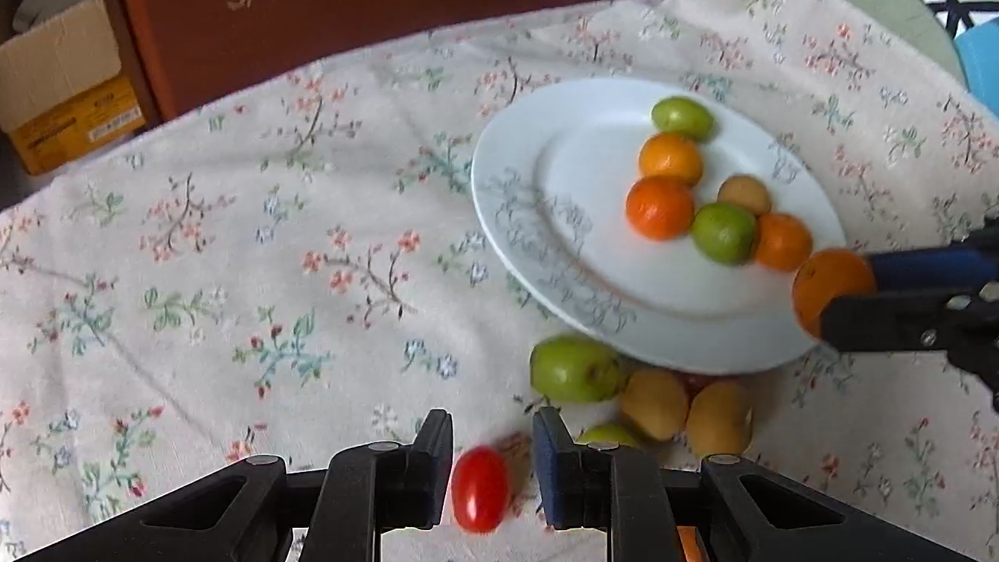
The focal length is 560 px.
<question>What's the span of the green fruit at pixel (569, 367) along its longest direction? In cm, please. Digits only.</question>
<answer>3.5</answer>
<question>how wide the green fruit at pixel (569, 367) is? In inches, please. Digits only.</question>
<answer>1.0</answer>
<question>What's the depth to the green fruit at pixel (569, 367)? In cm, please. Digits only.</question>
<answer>20.1</answer>
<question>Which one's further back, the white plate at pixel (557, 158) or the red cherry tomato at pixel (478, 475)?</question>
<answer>white plate</answer>
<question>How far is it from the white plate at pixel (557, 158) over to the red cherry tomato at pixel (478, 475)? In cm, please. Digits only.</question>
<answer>17.4</answer>
